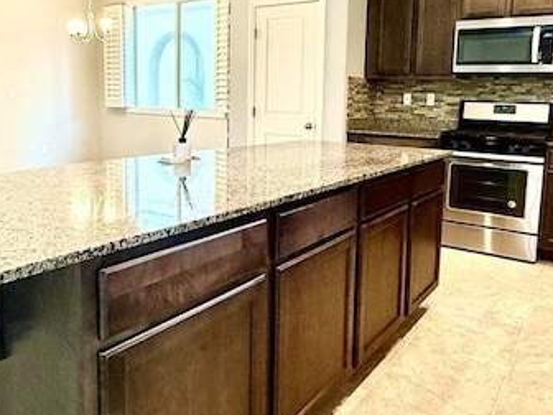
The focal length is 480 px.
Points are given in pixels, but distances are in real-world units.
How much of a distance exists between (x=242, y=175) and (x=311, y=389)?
31.0 inches

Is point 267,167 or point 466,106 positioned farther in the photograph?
point 466,106

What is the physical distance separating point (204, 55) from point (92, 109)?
2.05 metres

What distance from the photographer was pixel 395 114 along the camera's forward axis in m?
4.48

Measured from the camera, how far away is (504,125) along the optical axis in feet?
12.5

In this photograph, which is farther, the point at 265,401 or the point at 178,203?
the point at 265,401

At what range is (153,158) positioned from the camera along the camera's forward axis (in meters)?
2.07

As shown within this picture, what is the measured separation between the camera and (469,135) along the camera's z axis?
3539mm

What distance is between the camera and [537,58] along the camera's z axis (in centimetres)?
335

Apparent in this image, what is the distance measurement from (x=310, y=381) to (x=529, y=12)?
320 centimetres

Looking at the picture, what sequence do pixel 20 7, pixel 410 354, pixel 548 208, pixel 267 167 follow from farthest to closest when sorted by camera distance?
pixel 20 7
pixel 548 208
pixel 410 354
pixel 267 167

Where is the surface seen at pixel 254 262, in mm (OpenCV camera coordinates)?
(-58, 147, 1388)

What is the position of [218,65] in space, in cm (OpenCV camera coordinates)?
(-67, -168, 553)

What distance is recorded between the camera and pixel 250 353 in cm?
144

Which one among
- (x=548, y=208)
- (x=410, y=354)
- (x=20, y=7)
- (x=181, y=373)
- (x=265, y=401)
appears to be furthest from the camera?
(x=20, y=7)

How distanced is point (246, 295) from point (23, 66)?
5.86 meters

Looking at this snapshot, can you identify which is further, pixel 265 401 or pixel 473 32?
pixel 473 32

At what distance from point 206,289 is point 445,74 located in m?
3.30

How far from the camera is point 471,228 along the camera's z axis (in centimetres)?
369

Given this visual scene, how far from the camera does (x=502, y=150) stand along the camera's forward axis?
11.2 ft

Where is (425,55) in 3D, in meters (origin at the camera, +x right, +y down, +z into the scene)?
(1.27, -1.30, 3.90)

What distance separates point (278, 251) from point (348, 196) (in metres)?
0.43

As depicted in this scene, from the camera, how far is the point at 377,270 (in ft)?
6.86
